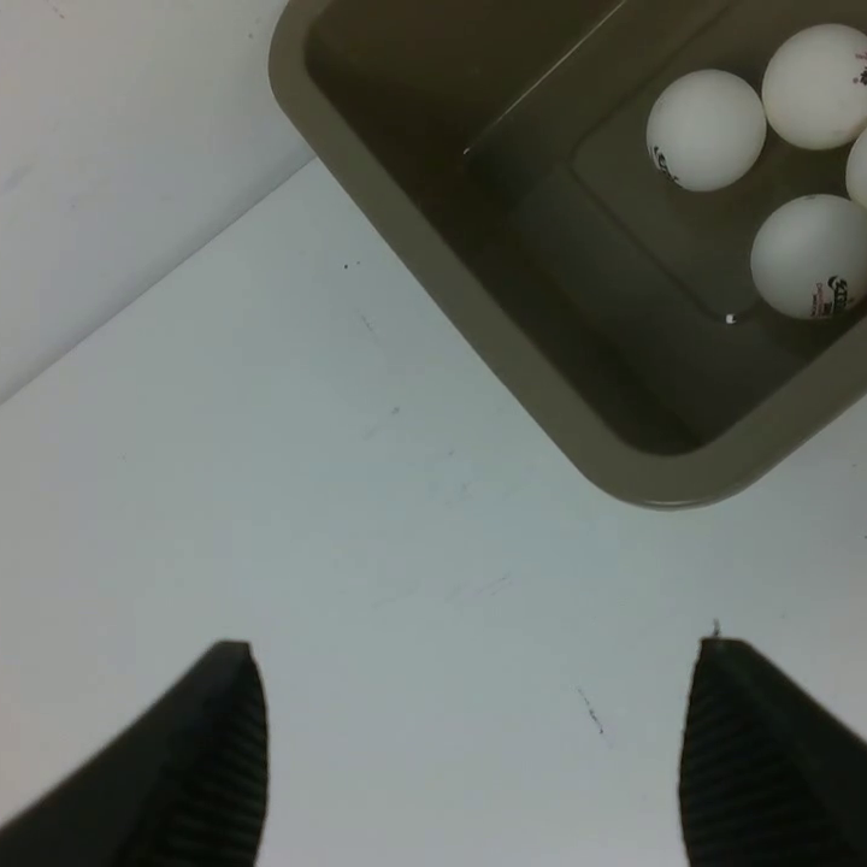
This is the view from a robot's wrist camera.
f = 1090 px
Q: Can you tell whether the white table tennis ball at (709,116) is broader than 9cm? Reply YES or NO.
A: NO.
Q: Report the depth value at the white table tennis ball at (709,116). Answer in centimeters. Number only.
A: 35.7
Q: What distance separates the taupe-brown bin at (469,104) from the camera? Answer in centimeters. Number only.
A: 41.0
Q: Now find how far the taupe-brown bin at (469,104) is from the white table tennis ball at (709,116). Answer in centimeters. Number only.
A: 9.6
